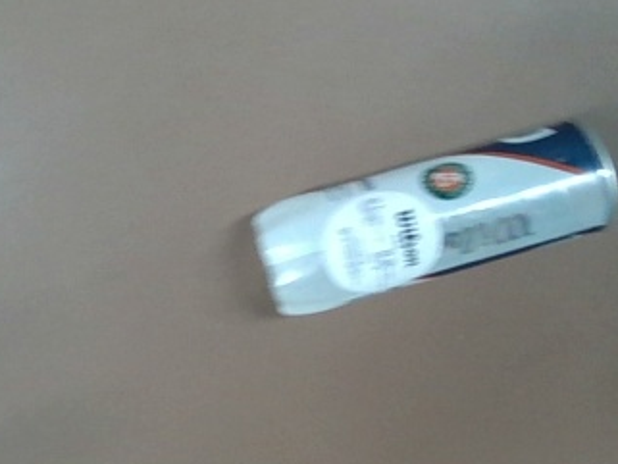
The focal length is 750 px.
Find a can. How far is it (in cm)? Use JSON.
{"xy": [418, 222], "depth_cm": 44.2}
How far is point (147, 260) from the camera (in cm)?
51.8
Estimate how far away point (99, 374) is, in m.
0.535
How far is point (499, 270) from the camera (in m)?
0.527
